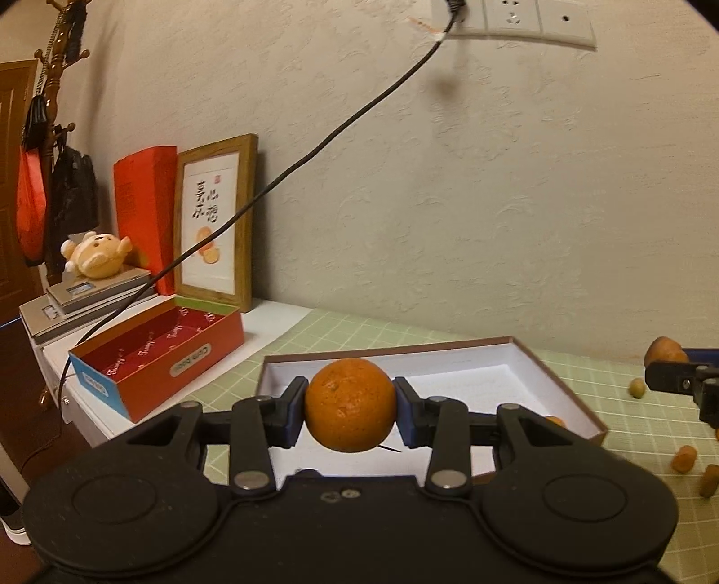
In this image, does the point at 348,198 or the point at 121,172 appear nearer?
the point at 348,198

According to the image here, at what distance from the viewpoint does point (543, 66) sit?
339mm

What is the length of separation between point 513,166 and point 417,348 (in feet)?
0.990

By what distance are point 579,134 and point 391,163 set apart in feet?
1.000

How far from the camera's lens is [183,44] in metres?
0.591

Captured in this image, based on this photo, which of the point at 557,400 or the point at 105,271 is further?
the point at 105,271

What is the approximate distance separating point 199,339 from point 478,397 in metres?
0.369

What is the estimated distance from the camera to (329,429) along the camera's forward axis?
0.122 meters

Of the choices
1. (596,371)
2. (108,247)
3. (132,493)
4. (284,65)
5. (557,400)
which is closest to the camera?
(132,493)

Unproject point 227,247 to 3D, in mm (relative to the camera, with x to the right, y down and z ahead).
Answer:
(-248, -114, 628)

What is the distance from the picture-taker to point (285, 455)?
0.301m

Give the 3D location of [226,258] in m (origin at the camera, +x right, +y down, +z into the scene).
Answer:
(-0.252, -0.092, 0.635)

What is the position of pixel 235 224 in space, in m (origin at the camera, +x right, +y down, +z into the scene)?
(-0.222, -0.153, 0.600)

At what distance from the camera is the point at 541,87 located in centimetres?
35.5

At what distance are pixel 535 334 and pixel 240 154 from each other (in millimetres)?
616

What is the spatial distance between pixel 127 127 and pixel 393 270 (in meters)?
0.971

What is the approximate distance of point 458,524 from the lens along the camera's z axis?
0.048 metres

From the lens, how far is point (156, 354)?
479mm

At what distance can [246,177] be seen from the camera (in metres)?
0.572

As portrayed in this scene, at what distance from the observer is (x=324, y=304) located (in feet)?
2.145

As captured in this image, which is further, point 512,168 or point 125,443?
point 512,168

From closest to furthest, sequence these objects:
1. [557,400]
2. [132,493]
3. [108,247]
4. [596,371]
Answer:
1. [132,493]
2. [557,400]
3. [596,371]
4. [108,247]

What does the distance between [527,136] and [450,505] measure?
504 mm
